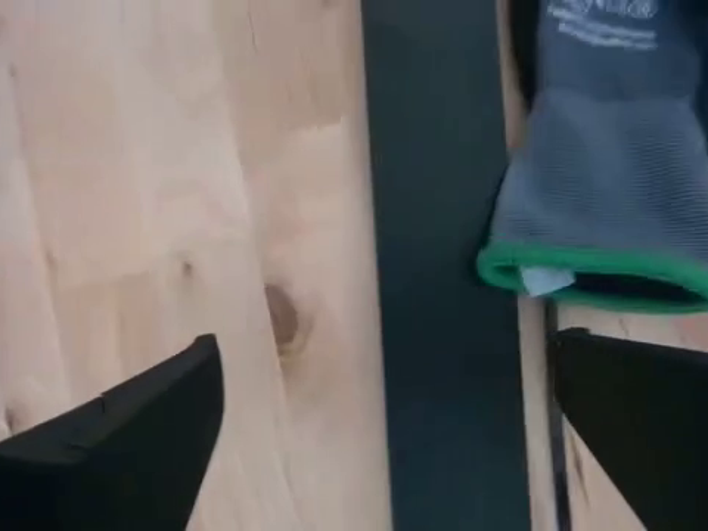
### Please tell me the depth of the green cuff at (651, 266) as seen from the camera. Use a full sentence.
The range from the camera to the green cuff at (651, 266) is 14.3 centimetres.

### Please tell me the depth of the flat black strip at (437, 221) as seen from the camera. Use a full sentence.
The range from the camera to the flat black strip at (437, 221) is 18.4 centimetres.

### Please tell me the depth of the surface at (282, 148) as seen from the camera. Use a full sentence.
The range from the camera to the surface at (282, 148) is 18.7 centimetres.

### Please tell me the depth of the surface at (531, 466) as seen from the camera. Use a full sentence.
The range from the camera to the surface at (531, 466) is 18.0 centimetres.

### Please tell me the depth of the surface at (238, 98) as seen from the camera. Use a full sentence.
The range from the camera to the surface at (238, 98) is 18.9 centimetres.

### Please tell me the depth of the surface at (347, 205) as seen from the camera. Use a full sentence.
The range from the camera to the surface at (347, 205) is 18.6 centimetres.

